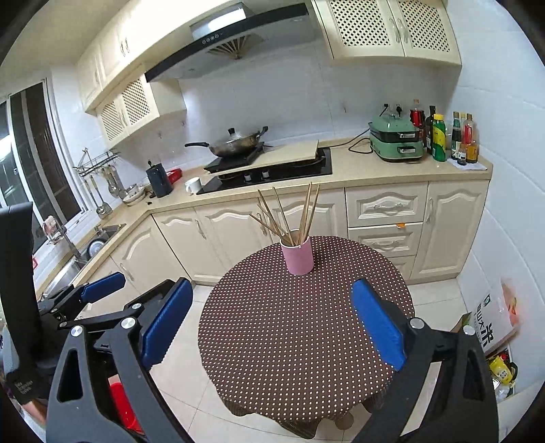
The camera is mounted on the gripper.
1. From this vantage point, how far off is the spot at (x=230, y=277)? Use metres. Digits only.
0.641
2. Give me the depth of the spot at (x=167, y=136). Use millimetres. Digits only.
1486
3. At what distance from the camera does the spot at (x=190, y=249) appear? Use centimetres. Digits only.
134.1
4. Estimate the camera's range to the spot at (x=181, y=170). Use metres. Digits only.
1.638
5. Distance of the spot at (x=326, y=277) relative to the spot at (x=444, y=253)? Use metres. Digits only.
0.902
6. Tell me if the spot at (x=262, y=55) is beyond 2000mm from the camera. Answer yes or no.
No.
